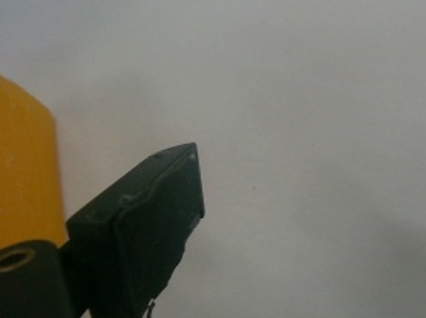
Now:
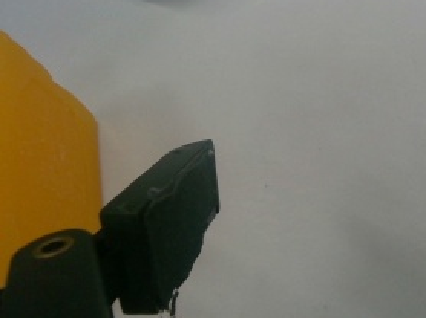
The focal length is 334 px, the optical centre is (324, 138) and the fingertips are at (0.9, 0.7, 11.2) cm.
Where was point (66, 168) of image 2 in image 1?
[14, 178]
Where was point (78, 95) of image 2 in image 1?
[29, 88]
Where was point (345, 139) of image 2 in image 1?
[340, 134]
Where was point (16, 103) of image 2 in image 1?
out of view
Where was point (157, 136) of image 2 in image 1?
[125, 132]
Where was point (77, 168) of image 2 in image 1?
[28, 175]
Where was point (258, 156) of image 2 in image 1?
[243, 154]
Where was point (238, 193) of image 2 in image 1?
[223, 196]
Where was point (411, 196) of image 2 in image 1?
[416, 196]
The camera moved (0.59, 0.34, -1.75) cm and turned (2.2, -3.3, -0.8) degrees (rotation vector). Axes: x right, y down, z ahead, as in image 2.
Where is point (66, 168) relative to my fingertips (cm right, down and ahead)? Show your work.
Match in image 1: (14, 178)
Lens distortion: small
Corrected for the turn = (14, 178) rotated by (-2.2, 3.3, 0.8) degrees = (46, 185)
Parallax in x = 46 - 66 = -20 px
Pixels from centre = 46 - 324 = -278 px
Depth = (focal length · move right - pixels from centre · move ahead) / parallax = (334 · 0.59 - (-278) · (-1.75)) / (-20) = (197.06 - 486.5) / (-20) = -289.44 / (-20) = 14.5 cm
Right of the camera = (x - centre x) · depth / focal length = (66 - 324) · 14.5 / 334 = -11.2 cm
Down from the camera = (y - centre y) · depth / focal length = (168 - 138) · 14.5 / 334 = 1.3 cm
From the fingertips = (right, down, depth) - fingertips = (-11.2, 1.3, 14.5) - (0.9, 0.7, 11.2) = (-12.1, 0.6, 3.3) cm
If I closed now, would that point be between the fingertips? no
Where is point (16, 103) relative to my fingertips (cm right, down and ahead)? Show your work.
Match in image 1: out of view, so can't triangulate
Depth ≈ 12.1 cm
Right of the camera = (x - centre x) · depth / focal length = (16 - 324) · 12.1 / 334 = -11.2 cm
Down from the camera = (y - centre y) · depth / focal length = (103 - 138) · 12.1 / 334 = -1.3 cm
From the fingertips = (right, down, depth) - fingertips = (-11.2, -1.3, 12.1) - (0.9, 0.7, 11.2) = (-12.1, -2.0, 0.9) cm
If I closed now, would that point be between the fingertips? no
